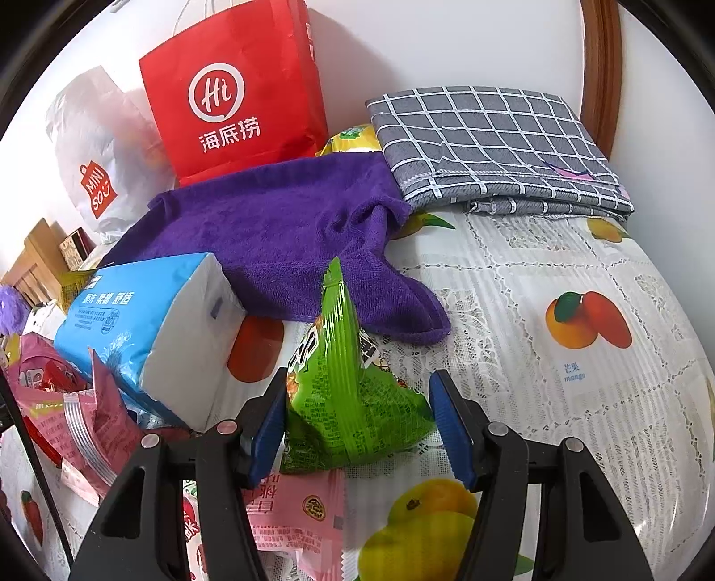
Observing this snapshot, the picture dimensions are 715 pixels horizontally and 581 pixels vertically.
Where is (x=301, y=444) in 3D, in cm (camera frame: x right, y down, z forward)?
(-2.3, 5.1, 9.0)

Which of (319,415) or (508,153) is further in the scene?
(508,153)

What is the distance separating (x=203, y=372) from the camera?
0.425ft

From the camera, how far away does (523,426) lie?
0.107m

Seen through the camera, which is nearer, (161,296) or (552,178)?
(161,296)

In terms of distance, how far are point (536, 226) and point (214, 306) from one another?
272 mm

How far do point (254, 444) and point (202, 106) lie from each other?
37.9 centimetres

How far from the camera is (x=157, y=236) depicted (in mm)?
291

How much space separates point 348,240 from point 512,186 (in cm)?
15.8

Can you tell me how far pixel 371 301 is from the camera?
0.146 m

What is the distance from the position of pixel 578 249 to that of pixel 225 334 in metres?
0.291

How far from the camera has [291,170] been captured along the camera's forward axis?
0.296 meters

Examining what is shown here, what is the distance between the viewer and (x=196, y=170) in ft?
1.017

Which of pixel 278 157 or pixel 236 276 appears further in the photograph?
pixel 278 157

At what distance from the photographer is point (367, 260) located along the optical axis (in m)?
0.144

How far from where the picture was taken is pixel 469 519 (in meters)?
0.084

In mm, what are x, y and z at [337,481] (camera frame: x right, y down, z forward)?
(-11, 77, 101)

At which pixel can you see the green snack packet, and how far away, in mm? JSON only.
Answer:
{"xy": [353, 384], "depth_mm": 87}
